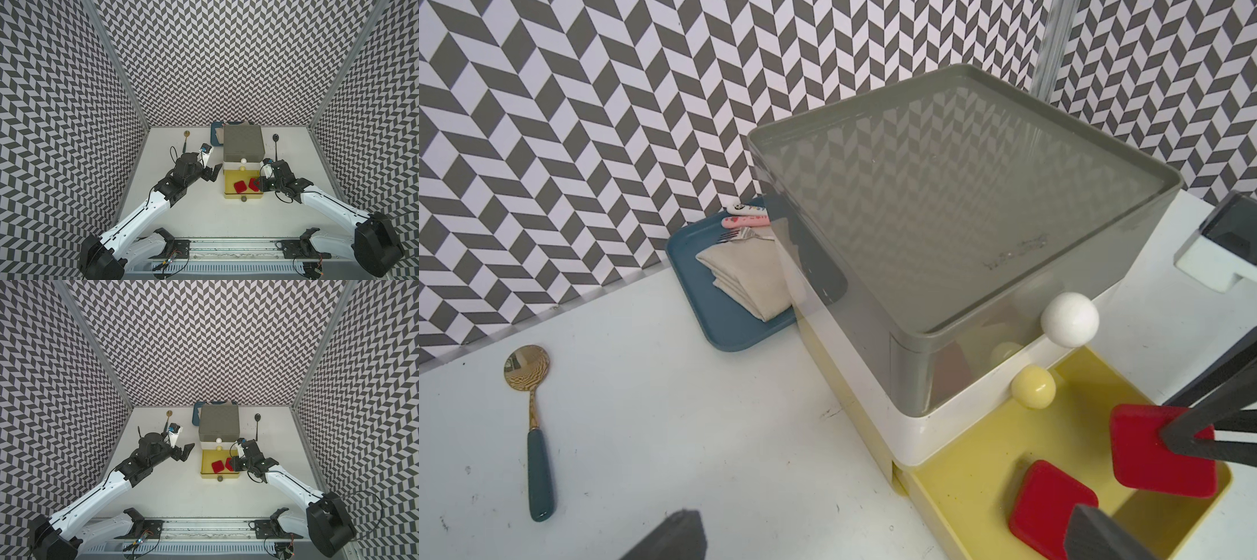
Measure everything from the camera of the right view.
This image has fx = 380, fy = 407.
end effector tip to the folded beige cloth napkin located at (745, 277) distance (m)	0.381
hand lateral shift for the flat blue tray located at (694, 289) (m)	left 0.207
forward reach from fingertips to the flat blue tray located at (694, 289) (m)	0.362
